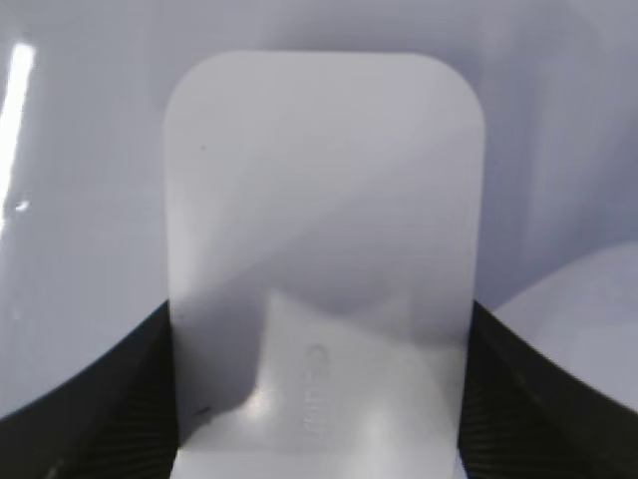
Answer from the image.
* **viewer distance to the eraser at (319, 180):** 93 mm
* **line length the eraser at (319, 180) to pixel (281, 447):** 58 mm
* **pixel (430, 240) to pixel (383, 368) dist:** 28 mm
